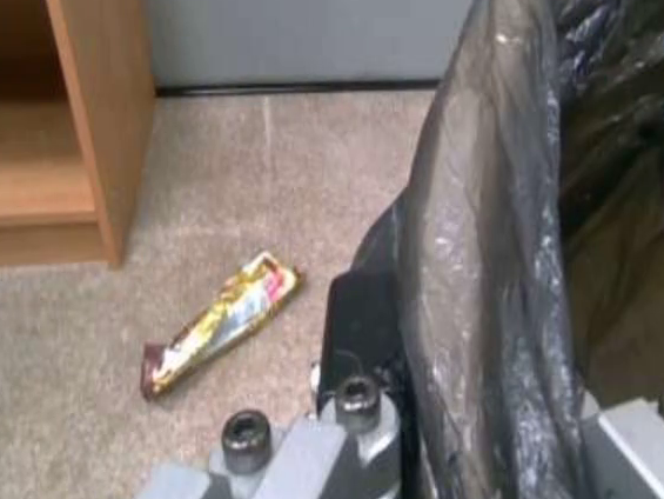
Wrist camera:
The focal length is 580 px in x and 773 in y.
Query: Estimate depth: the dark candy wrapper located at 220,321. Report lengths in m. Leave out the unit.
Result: 0.65
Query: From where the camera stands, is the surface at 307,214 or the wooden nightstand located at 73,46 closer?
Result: wooden nightstand located at 73,46
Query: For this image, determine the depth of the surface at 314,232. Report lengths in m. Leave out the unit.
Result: 0.78
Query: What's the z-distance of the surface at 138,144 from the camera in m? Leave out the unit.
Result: 0.84
